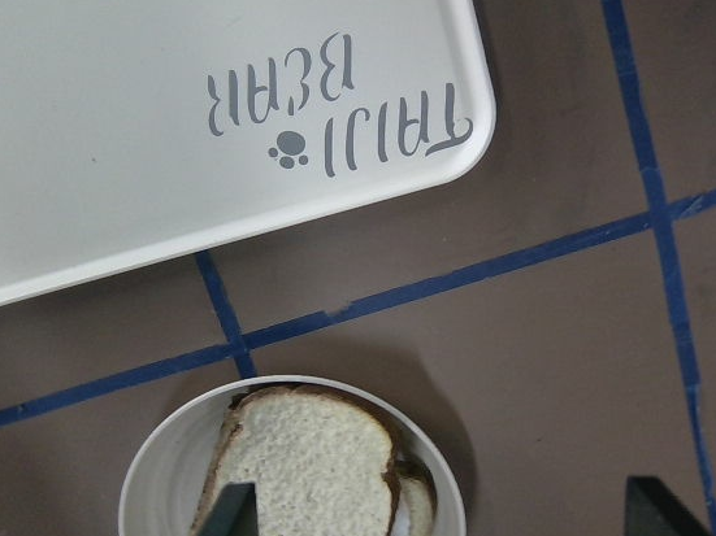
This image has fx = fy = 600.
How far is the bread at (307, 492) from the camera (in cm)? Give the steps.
Physical span ≈ 10.7 cm
Opposite edges: (211, 466), (393, 515)
Span in the image = √((393 - 211)² + (515 - 466)²) = 188 px
Depth = focal length × physical span / span in the image = 600 × 10.7 / 188 = 34.1 cm
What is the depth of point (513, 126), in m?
0.315
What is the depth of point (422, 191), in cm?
32.4
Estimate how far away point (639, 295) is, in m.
0.335
